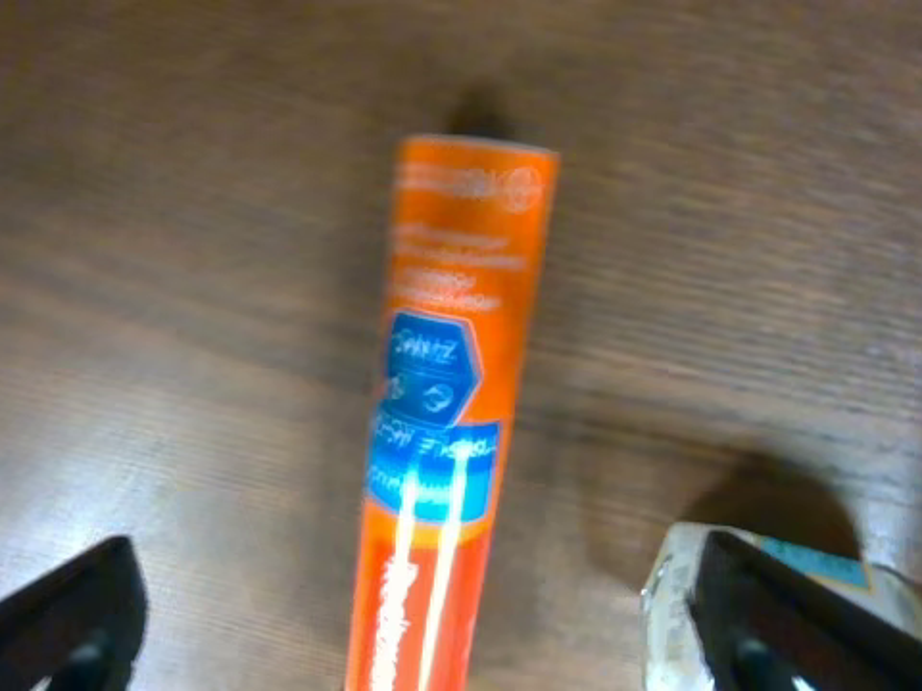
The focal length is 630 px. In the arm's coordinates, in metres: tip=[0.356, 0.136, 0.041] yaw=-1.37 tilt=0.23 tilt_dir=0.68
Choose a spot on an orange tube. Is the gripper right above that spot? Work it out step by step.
Orange tube: pixel (475, 183)
Where the gripper would land: (430, 516)
Offset right in the image ≈ 0.006 m
Offset up in the image ≈ 0.057 m
Image right, in the arm's axes = (cos(yaw), sin(yaw)) = (cos(-1.37), sin(-1.37)) = (0.199, -0.980)
Image up, in the arm's axes = (-sin(yaw), cos(yaw)) = (0.980, 0.199)
Move = offset right * image right + offset up * image up = 0.006 * (0.199, -0.980) + 0.057 * (0.980, 0.199) = (0.057, 0.005) m
Target = tip + move = (0.356, 0.136) + (0.057, 0.005) = (0.413, 0.141) m
Distance to move = sqrt(0.057^2 + 0.005^2) = 0.057 m
Lined up (within 0.02 m)? 0.057 >= 0.02, so no
